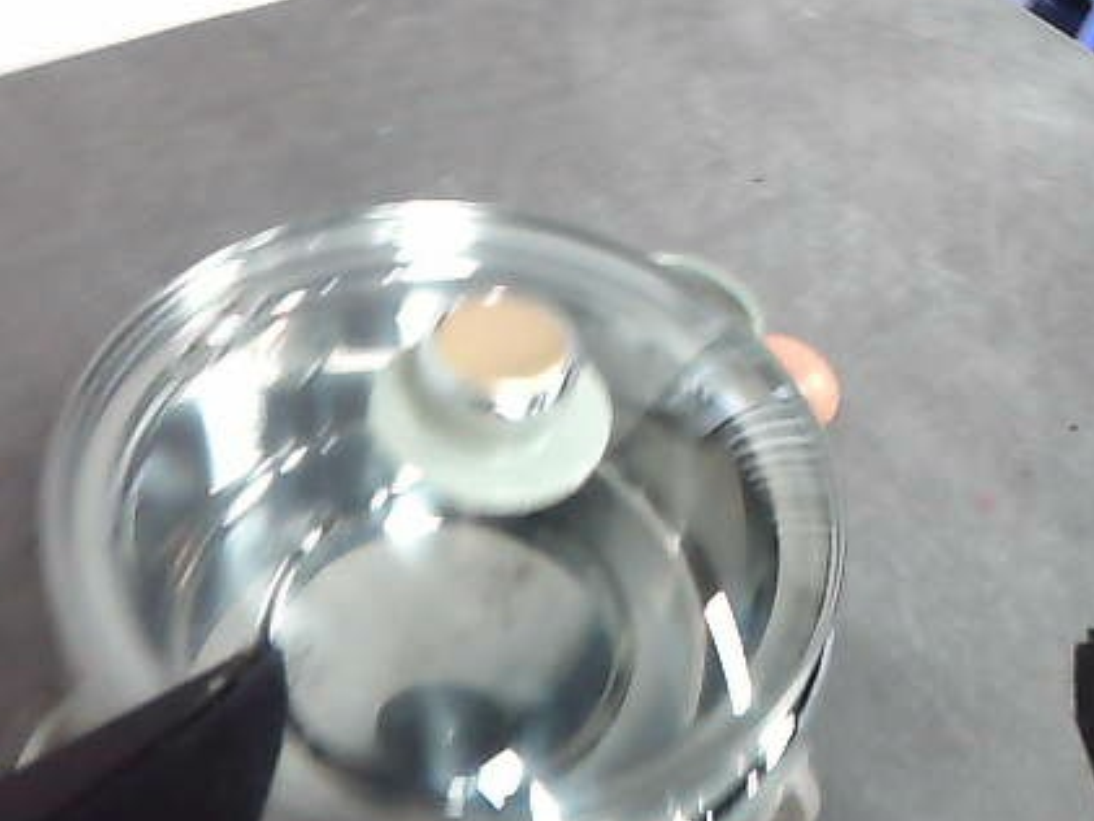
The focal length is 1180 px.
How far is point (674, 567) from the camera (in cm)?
47.0
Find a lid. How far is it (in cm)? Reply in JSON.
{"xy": [445, 450], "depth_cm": 32.8}
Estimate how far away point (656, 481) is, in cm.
46.9
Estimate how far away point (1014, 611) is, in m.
0.563
